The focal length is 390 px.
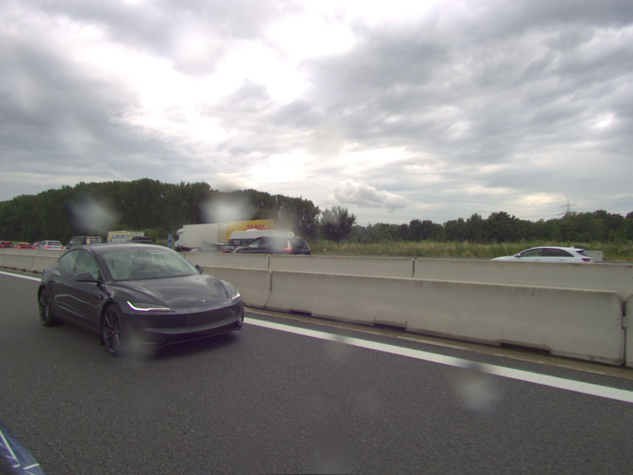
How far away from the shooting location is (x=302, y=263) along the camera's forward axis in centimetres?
1390

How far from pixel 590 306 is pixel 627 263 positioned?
15.2 ft

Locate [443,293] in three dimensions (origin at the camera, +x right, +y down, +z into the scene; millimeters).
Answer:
(1923, 828, 6006)

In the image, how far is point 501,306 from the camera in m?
5.42

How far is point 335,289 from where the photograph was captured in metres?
7.32

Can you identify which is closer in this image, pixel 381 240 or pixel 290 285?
pixel 290 285

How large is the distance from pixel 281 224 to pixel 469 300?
106 ft

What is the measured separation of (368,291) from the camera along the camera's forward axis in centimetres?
683

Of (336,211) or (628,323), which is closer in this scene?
(628,323)

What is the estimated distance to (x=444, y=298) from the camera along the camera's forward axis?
5.96 metres

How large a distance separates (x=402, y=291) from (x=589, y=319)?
98.5 inches

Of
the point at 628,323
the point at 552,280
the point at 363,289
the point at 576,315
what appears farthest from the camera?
the point at 552,280

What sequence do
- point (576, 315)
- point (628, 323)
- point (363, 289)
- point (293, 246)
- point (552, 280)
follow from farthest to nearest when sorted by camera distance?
point (293, 246) > point (552, 280) > point (363, 289) > point (576, 315) > point (628, 323)

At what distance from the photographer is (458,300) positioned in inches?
230

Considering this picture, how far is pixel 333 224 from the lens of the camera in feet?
231

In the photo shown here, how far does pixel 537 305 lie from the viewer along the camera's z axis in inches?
204

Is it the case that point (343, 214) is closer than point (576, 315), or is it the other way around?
point (576, 315)

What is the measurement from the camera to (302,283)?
787 centimetres

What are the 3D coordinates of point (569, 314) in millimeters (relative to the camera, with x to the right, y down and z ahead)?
(3161, 938, 4977)

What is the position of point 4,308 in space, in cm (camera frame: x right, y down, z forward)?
(-704, 156, 884)

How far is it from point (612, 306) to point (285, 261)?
10790mm

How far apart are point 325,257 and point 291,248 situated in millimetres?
4208

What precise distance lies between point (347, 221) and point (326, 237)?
4.82 m
